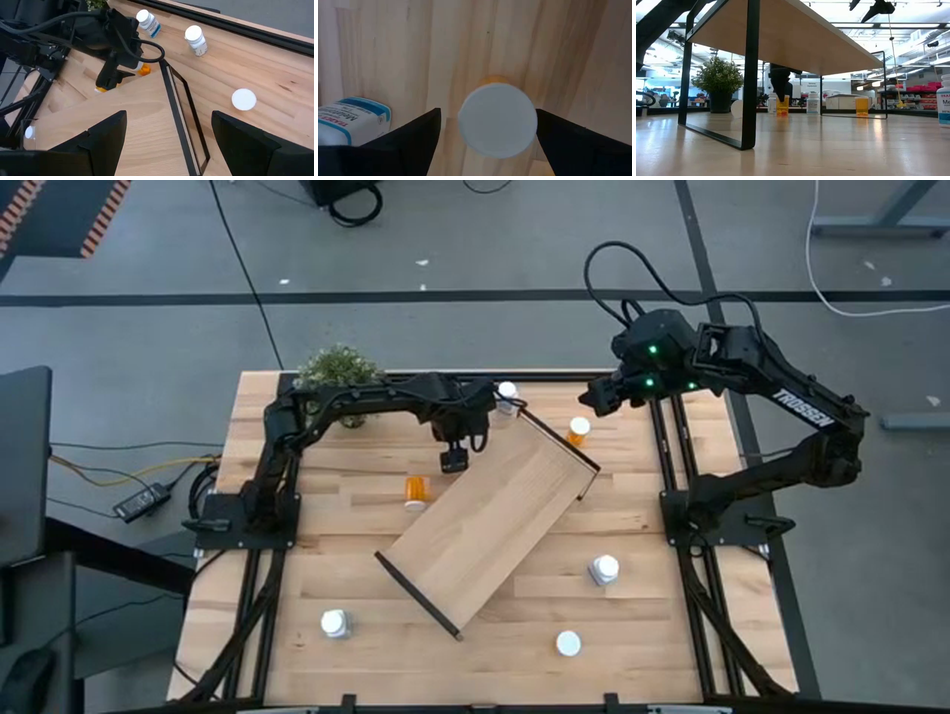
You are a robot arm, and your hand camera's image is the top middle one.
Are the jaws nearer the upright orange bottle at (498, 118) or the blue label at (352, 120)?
It's the upright orange bottle.

